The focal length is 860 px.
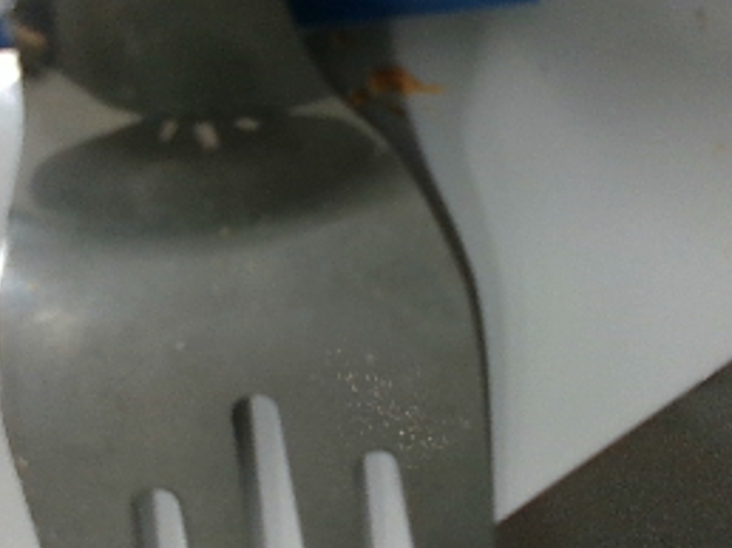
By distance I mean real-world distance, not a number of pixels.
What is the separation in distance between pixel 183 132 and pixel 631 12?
0.126ft

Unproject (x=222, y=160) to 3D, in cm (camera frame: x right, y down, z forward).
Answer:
(-1.2, -0.9, 7.0)

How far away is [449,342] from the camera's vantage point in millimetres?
79

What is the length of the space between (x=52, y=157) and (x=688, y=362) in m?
0.060

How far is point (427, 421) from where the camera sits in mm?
81

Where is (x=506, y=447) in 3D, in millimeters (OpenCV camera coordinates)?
(14, 17, 85)

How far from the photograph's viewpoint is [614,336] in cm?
8.2

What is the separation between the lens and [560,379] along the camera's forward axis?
0.083 meters

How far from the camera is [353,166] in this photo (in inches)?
2.85

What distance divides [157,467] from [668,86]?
57 mm

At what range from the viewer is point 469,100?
74 millimetres

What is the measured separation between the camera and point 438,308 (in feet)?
0.255

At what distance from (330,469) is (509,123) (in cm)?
3.6

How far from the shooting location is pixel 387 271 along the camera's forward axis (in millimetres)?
76

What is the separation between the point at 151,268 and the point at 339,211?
0.65 inches

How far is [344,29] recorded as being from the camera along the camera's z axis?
0.071 m

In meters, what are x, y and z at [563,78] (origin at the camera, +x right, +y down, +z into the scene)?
(0.017, -0.017, 0.074)
